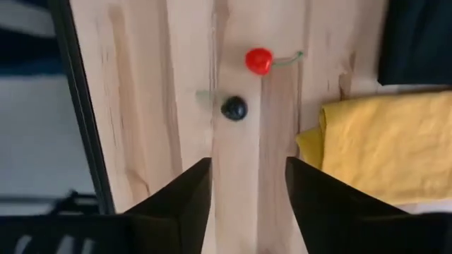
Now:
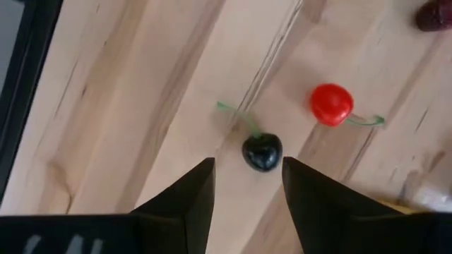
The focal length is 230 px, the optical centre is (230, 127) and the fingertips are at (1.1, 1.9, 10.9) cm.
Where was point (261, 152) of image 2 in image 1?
[232, 109]
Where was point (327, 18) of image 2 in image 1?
[233, 6]
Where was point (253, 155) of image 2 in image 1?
[230, 113]
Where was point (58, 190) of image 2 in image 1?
[138, 184]
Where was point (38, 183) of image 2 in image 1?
[126, 186]
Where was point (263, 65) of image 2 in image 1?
[210, 56]
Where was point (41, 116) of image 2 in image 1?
[108, 147]
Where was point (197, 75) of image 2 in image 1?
[176, 81]
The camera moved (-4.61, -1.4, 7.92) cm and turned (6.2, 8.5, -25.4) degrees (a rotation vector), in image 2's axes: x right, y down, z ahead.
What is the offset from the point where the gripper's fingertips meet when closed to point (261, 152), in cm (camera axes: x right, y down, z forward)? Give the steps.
Match in image 1: (232, 109)
Lens distortion: small
Without the rotation = (232, 109) rotated by (-6.2, -8.5, 25.4) degrees = (201, 128)
Shift in x = 201 - 261 = -60 px
Pixels from centre = 201 - 230 = -29 px
Depth = (focal length · move right - pixels from centre · move ahead) / shift = (230 · (-4.61) - (-29) · 7.92) / (-60) = (-1060.3 - (-229.68)) / (-60) = -830.62 / (-60) = 13.8 cm
Right of the camera = (x - centre x) · depth / focal length = (261 - 230) · 13.8 / 230 = 1.9 cm
Down from the camera = (y - centre y) · depth / focal length = (152 - 127) · 13.8 / 230 = 1.5 cm
Offset = (right, down, depth) - fingertips = (1.9, 1.5, 13.8) - (1.1, 1.9, 10.9) = (0.8, -0.4, 2.9) cm
Between the fingers? no
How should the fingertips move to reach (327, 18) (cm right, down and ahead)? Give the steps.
Match in image 1: (233, 6)
Lens distortion: small
Without the rotation = (233, 6) rotated by (-6.2, -8.5, 25.4) degrees = (244, 41)
Shift in x = 244 - 327 = -83 px
Pixels from centre = 244 - 230 = 14 px
Depth = (focal length · move right - pixels from centre · move ahead) / shift = (230 · (-4.61) - 14 · 7.92) / (-83) = (-1060.3 - 110.88) / (-83) = -1171.18 / (-83) = 14.1 cm
Right of the camera = (x - centre x) · depth / focal length = (327 - 230) · 14.1 / 230 = 5.9 cm
Down from the camera = (y - centre y) · depth / focal length = (18 - 127) · 14.1 / 230 = -6.7 cm
Offset = (right, down, depth) - fingertips = (5.9, -6.7, 14.1) - (1.1, 1.9, 10.9) = (4.8, -8.6, 3.2) cm
Between the fingers? no
